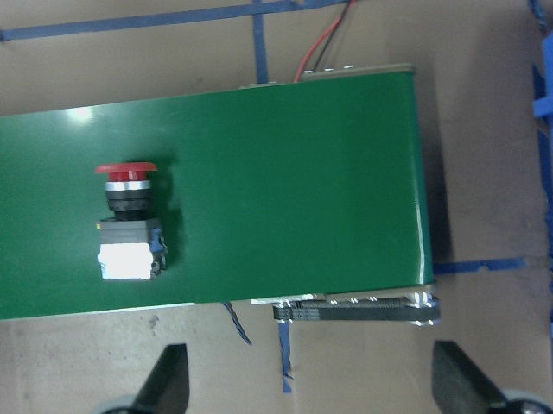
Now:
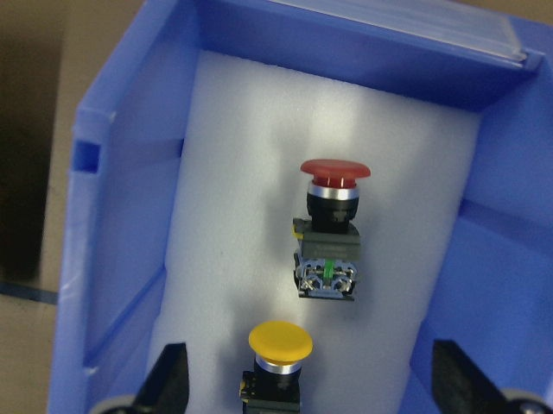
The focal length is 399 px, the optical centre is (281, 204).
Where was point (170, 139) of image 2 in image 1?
out of view
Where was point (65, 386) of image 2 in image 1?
out of view
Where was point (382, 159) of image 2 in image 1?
out of view
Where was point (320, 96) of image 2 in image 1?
out of view
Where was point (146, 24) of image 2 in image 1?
out of view
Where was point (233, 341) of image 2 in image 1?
out of view
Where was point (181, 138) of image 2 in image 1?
out of view
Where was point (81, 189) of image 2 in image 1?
out of view
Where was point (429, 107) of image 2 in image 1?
out of view
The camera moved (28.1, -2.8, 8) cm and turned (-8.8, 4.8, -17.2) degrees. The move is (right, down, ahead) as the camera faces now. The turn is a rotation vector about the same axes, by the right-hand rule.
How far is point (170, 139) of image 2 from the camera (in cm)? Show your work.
Same point in image 1: out of view, so can't triangulate
Depth: about 20.9 cm
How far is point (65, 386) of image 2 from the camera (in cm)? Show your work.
Same point in image 1: out of view, so can't triangulate
Depth: about 15.0 cm
